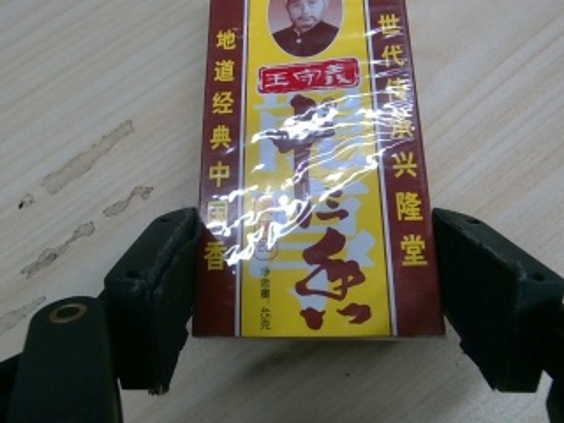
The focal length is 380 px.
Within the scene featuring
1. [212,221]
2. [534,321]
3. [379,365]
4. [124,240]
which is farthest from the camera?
[124,240]

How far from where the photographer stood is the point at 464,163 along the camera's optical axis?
121 millimetres

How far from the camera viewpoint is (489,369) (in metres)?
0.073

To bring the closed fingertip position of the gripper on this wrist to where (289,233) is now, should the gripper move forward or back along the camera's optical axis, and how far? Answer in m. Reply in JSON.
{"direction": "back", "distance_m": 0.028}

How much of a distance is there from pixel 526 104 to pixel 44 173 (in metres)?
0.170

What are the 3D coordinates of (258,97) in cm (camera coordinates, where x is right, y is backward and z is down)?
(-0.6, -9.6, -2.8)

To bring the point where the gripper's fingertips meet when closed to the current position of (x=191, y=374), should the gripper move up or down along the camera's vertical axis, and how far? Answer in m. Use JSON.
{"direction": "down", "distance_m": 0.042}

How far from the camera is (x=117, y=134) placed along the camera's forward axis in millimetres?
142

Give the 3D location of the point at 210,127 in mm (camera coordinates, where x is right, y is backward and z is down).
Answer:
(-18, -95, -21)

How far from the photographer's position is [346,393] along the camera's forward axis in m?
0.108

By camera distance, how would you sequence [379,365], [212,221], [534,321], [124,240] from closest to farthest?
[534,321] → [212,221] → [379,365] → [124,240]

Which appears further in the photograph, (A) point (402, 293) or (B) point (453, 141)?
(B) point (453, 141)

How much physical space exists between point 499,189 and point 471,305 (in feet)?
0.183

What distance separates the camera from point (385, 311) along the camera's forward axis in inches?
3.14

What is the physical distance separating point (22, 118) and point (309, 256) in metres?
0.136

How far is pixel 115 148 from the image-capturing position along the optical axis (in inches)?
5.54

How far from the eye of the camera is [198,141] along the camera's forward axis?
137 millimetres

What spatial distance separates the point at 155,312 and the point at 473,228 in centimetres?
6.5

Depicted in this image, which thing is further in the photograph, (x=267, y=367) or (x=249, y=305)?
(x=267, y=367)

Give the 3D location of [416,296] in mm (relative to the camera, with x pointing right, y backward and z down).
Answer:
(28, -80, 18)

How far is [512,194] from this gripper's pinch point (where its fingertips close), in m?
0.062

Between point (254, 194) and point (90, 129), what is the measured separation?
3.57 inches

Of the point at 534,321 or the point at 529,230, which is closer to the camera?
the point at 534,321

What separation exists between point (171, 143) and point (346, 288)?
0.088m

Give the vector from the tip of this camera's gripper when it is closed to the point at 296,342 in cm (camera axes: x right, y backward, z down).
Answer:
(-0.5, 0.0, 3.2)

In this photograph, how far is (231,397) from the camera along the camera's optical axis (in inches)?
4.42

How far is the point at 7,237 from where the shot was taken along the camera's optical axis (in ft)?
0.451
